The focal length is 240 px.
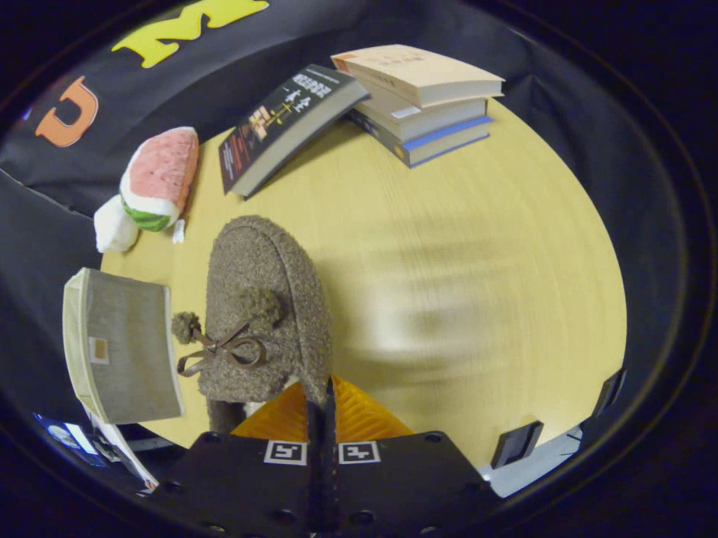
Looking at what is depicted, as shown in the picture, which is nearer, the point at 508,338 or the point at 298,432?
the point at 298,432

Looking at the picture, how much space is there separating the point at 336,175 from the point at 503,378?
1.172ft

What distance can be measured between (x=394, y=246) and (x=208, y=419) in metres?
0.402

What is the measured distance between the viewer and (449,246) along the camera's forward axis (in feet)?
0.830

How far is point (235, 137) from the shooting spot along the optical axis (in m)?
0.327

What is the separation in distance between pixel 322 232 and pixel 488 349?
245 millimetres

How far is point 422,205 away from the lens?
27.5 centimetres

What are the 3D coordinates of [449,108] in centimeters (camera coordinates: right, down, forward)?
(11.9, -22.1, 21.0)

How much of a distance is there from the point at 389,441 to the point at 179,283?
0.416 m

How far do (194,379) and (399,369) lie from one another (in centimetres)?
30.7

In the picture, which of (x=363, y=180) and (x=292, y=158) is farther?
(x=292, y=158)

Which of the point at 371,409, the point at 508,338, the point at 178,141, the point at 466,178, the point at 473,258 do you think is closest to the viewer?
the point at 371,409

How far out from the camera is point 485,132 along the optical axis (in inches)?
10.27

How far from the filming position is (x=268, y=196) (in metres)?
0.336

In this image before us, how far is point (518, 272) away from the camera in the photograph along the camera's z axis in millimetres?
225

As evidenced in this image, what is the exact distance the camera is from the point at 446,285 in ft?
0.790

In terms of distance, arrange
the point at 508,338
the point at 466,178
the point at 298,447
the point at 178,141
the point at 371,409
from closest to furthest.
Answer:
the point at 298,447 → the point at 371,409 → the point at 508,338 → the point at 466,178 → the point at 178,141

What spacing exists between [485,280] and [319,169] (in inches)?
11.08

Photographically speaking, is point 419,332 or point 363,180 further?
point 363,180

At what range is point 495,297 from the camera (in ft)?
0.731

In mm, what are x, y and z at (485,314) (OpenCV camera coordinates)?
(132, 52, 220)

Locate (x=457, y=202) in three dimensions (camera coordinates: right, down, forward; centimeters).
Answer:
(12.1, -9.1, 26.5)

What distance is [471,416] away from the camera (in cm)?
18.3
